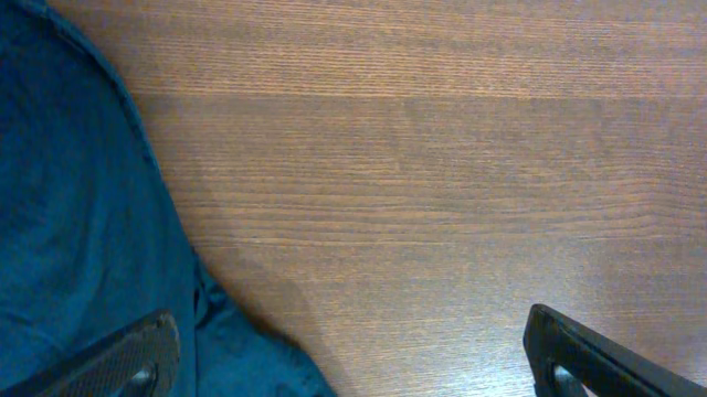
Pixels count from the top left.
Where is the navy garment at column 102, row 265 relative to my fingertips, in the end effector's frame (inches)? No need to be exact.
left: 6in; down: 2in; forward: 4in
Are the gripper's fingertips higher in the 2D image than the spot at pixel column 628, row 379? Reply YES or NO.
YES
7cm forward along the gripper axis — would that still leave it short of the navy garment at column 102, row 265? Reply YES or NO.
YES
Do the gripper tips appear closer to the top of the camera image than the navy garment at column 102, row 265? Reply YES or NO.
NO
